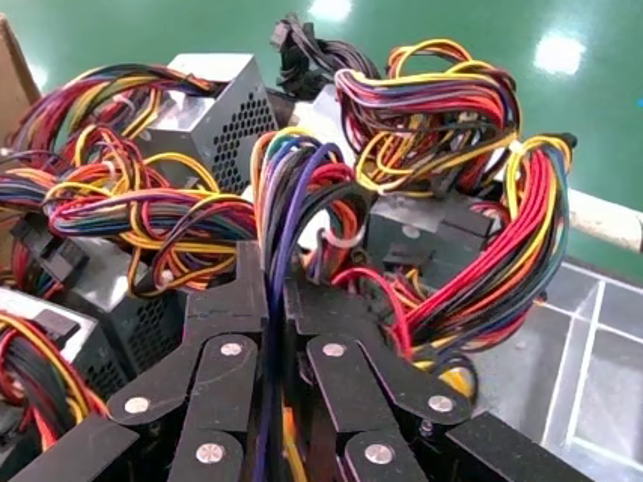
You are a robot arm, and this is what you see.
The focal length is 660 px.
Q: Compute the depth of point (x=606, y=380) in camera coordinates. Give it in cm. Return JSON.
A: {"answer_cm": 52}
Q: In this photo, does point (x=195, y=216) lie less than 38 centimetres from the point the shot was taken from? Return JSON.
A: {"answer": true}
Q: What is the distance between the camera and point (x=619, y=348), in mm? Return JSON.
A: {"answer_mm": 539}
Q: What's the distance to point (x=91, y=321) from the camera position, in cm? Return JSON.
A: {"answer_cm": 32}
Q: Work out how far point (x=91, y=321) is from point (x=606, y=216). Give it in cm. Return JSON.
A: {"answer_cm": 38}
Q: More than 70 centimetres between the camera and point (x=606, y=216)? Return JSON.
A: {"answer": false}
